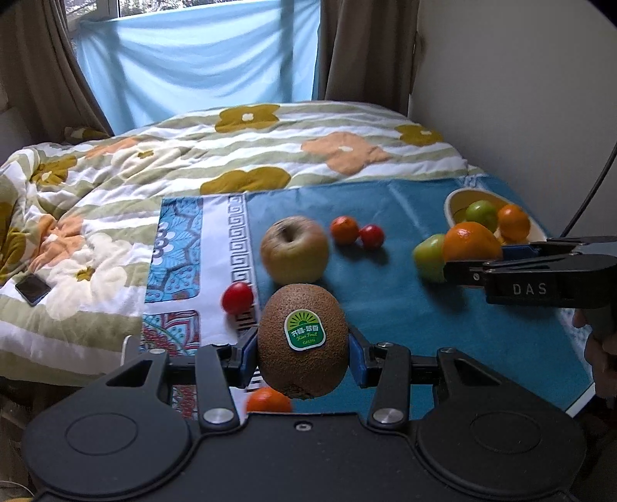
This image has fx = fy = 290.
The width of the red tomato at (236, 300) is 3.4 cm.
A gripper closing on the kiwi needs an opening of about 4.2 cm.
In the depth comparison of the kiwi and the bowl, the closer one is the kiwi.
Between the small orange fruit at (467, 239) and the blue cloth at (155, 66), the one that lies farther from the camera is the blue cloth.
